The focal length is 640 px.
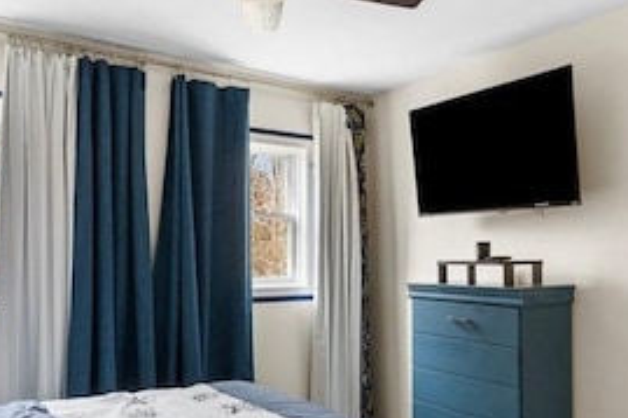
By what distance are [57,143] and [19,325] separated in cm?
91

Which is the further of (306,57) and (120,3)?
(306,57)

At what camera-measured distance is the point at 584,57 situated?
10.2 ft

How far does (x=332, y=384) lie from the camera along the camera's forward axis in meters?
4.06

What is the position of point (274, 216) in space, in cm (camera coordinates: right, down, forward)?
(-25, 6, 427)

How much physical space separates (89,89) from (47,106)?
0.73 feet

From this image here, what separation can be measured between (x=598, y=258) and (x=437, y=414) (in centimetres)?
117

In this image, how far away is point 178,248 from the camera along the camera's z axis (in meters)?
3.56

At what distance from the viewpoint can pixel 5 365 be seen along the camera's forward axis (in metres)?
3.11

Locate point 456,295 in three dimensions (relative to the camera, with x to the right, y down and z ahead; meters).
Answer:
(0.75, 0.45, 3.21)

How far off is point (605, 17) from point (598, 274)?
4.02 ft

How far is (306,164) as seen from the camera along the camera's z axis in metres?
4.32

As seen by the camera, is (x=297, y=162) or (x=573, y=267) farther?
(x=297, y=162)

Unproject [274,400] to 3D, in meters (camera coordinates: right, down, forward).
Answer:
(-0.15, 0.77, 2.48)

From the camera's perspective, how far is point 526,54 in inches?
135

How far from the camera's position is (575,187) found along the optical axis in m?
2.94

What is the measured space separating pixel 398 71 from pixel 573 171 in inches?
54.6

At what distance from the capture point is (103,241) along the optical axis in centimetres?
334

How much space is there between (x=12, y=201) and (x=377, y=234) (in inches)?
88.6

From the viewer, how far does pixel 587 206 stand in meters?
3.08

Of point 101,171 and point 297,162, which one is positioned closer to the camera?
point 101,171
